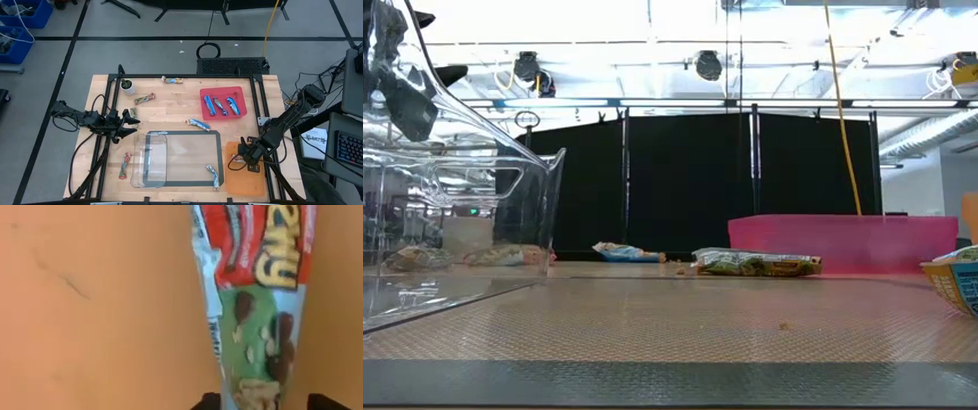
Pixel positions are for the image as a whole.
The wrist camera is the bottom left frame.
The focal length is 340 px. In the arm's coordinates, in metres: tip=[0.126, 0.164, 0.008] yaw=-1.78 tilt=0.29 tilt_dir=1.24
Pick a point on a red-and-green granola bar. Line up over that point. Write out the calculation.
Red-and-green granola bar: pixel (256, 251)
Spot straight below the gripper: (265, 406)
Gap right in the image ≈ 0.000 m
Gap up in the image ≈ 0.049 m
Image right, in the arm's axes = (cos(yaw), sin(yaw)) = (cos(-1.78), sin(-1.78)) = (-0.208, -0.978)
Image up, in the arm's axes = (-sin(yaw), cos(yaw)) = (0.978, -0.208)
Move = gap right * image right + gap up * image up = 0.000 * (-0.208, -0.978) + 0.049 * (0.978, -0.208) = (0.048, -0.010) m
New position = tip + move = (0.126, 0.164) + (0.048, -0.010) = (0.174, 0.154) m
Distance to move = sqrt(0.048^2 + (-0.010)^2) = 0.049 m
Lined up already (within 0.02 m)? 0.049 >= 0.02, so no
